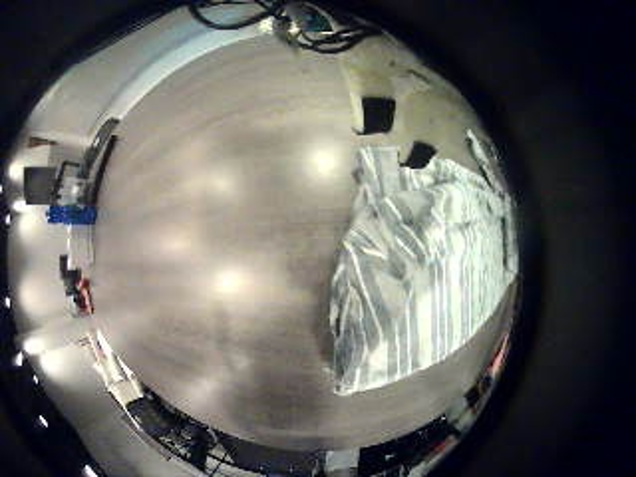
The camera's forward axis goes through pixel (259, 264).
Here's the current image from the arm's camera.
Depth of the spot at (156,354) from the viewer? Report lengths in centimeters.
25.6 centimeters
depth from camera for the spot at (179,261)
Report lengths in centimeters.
20.2 centimeters
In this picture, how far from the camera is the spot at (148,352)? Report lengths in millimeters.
270 millimeters
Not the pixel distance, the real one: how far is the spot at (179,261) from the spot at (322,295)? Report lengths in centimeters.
19.3 centimeters
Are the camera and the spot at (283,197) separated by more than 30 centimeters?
no
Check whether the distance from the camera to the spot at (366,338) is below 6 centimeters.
no
